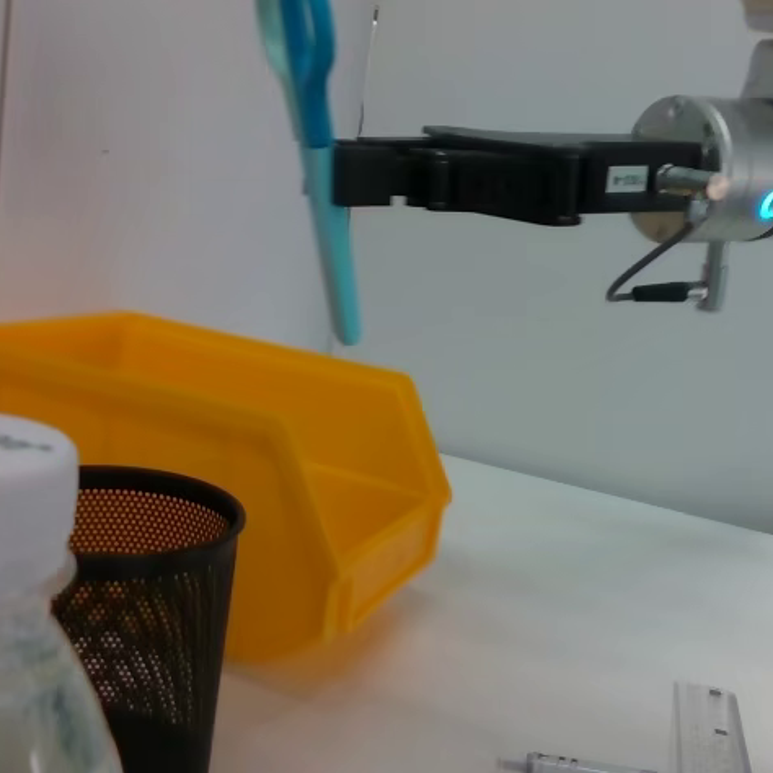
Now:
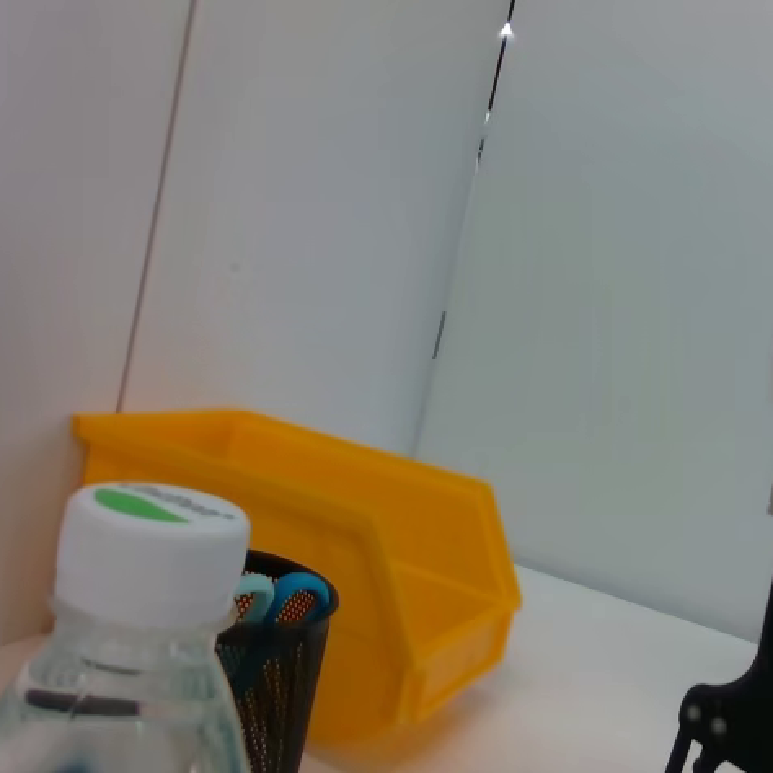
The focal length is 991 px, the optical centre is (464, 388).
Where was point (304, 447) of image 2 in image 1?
[204, 350]
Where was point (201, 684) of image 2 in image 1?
[35, 658]
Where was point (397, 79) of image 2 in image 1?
out of view
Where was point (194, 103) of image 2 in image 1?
out of view
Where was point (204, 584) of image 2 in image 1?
[17, 538]
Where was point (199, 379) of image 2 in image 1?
[78, 282]
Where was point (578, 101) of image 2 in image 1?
out of view
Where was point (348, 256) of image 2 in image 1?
[237, 137]
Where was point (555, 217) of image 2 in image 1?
[462, 84]
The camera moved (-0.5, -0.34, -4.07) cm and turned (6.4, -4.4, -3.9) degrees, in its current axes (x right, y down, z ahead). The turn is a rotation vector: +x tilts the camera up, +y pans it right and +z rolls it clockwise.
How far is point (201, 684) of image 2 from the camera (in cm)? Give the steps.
In image 1: (35, 658)
Lens distortion: small
Without the rotation = (35, 658) rotated by (-6.4, 4.4, 3.9) degrees = (88, 743)
Disparity in x = 88 - 201 = -113 px
Pixels from centre = 88 - 464 = -376 px
Depth = (focal length * move right - pixels from centre * move ahead) / disparity = (991 * (-0.5) - (-376) * (-4.07)) / (-113) = (-495.5 - 1530.32) / (-113) = -2025.82 / (-113) = 17.9 cm
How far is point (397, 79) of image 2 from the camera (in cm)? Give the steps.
In image 1: out of view, so can't triangulate
Depth: about 73.9 cm
